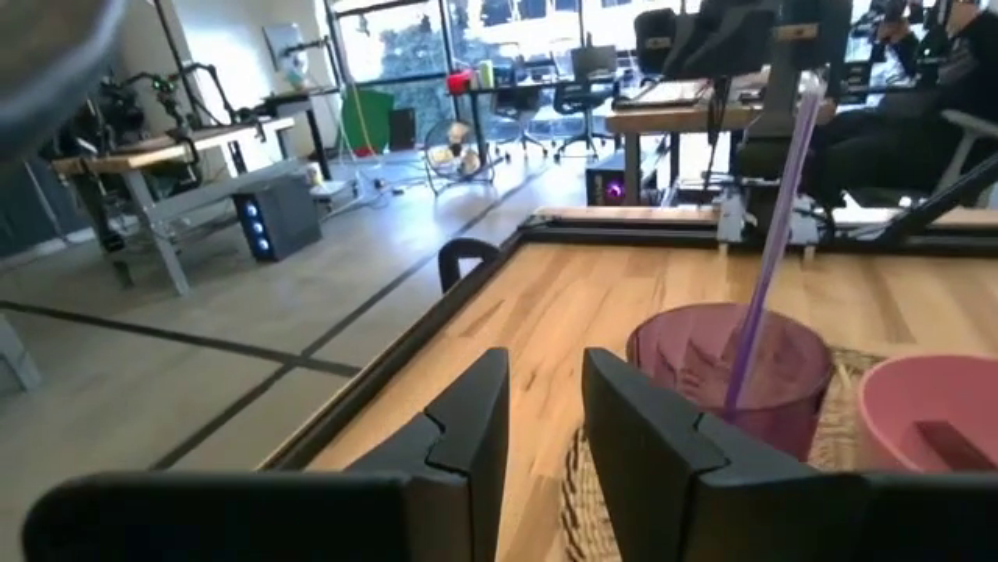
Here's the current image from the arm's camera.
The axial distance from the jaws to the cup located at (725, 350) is 15.1 cm.
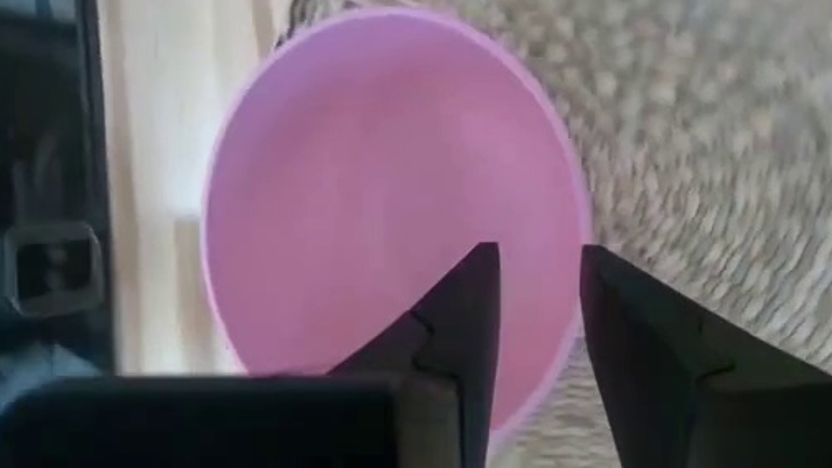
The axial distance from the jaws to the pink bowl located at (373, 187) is 12.1 cm.
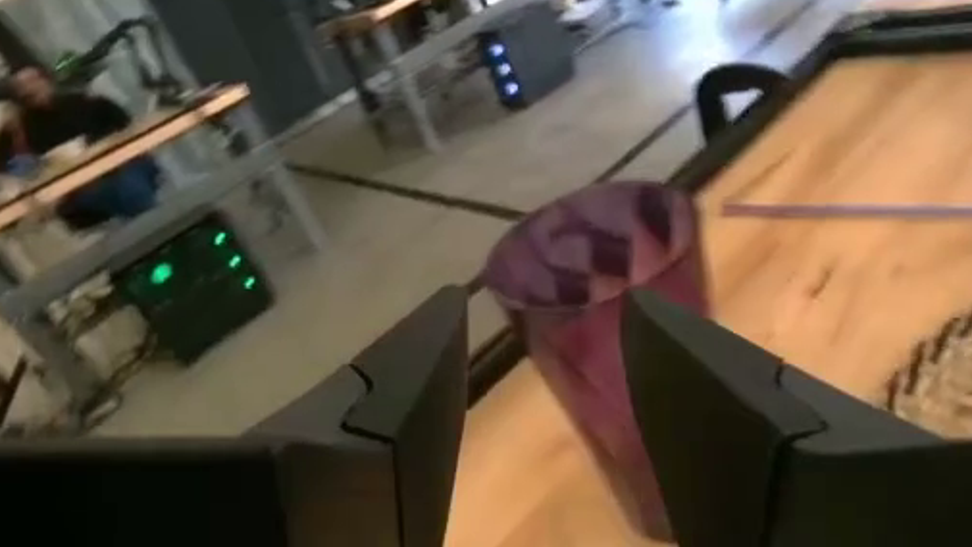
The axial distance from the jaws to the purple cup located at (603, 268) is 17.5 cm.
